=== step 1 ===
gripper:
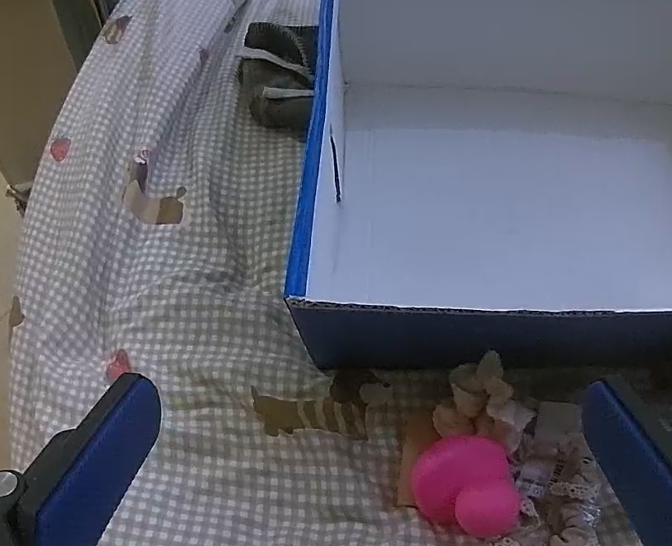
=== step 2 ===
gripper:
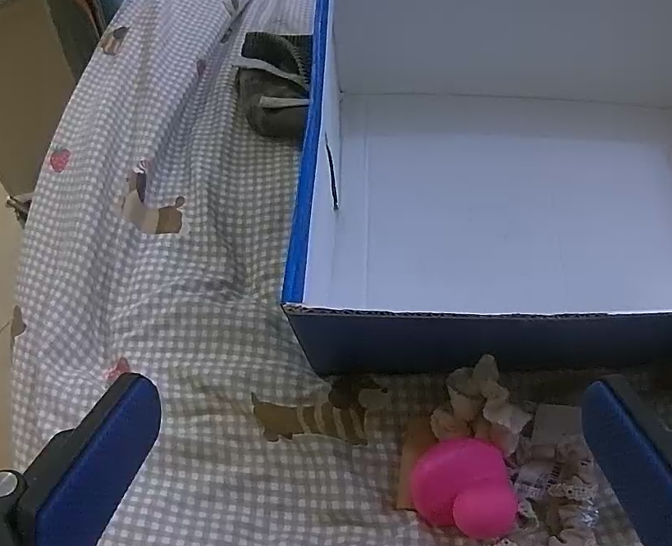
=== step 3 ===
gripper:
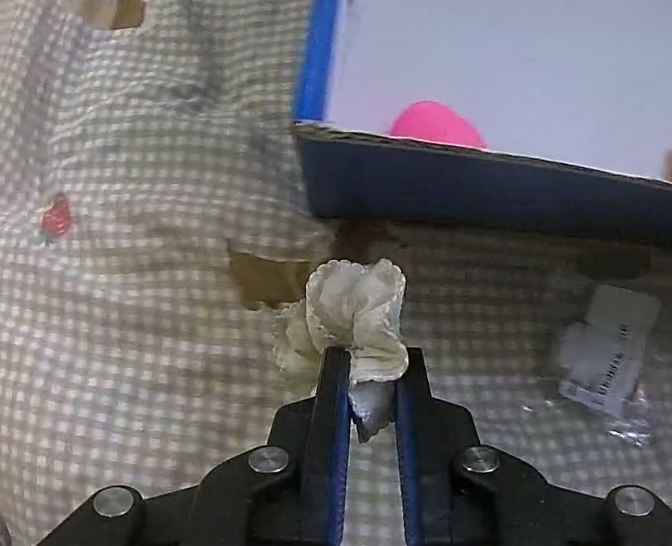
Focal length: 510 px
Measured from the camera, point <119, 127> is 22.1 cm away.
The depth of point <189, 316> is 19.8 cm.
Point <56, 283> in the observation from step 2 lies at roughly 32.1 cm from the camera.
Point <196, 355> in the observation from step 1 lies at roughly 28.5 cm from the camera.
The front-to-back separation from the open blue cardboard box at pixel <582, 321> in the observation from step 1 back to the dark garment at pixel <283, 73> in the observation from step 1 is 24.2 cm.
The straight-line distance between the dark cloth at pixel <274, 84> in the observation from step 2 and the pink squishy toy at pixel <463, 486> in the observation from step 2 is 35.8 cm.
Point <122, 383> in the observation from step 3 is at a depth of 18.5 cm.
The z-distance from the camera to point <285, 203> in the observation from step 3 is 21.1 cm.
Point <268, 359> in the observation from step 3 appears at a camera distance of 19.2 cm.
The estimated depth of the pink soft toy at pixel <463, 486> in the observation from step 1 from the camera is 20.1 cm.
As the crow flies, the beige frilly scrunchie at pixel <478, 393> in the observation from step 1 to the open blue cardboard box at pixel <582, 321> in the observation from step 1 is 7.0 cm.
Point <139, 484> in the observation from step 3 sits 16.2 cm from the camera.
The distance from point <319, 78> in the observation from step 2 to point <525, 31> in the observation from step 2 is 17.2 cm.
